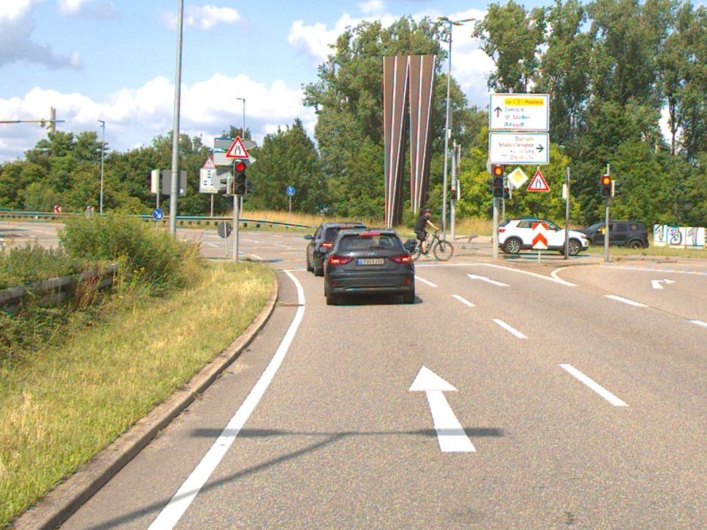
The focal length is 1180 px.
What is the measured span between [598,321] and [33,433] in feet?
39.7

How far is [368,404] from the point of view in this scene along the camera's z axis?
10125 mm

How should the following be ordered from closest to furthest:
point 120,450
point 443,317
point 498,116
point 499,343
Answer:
point 120,450
point 499,343
point 443,317
point 498,116

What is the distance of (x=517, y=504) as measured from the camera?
646cm

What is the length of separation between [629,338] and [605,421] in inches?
271

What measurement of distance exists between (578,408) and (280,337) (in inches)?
267

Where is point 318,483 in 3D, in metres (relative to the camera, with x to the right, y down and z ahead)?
(-0.20, 1.23, 6.99)

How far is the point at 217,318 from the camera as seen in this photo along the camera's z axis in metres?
17.1

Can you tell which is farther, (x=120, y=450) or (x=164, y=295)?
(x=164, y=295)

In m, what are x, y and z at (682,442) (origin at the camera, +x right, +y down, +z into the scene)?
(2.36, 1.21, 8.31)

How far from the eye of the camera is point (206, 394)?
34.7 ft

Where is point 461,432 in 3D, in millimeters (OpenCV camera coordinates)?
(811, 1188, 8780)

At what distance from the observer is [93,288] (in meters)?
15.2

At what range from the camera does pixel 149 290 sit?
1829 centimetres

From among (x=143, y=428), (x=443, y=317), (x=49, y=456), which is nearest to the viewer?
(x=49, y=456)

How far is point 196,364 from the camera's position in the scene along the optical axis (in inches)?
463

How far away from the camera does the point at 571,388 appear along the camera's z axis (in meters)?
10.9

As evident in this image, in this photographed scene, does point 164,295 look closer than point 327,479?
No

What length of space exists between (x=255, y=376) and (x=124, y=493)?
5.33m

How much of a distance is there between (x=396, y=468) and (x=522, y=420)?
206cm

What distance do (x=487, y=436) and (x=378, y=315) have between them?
1118cm

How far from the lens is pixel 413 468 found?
7.43 m

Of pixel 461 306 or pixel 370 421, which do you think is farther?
pixel 461 306
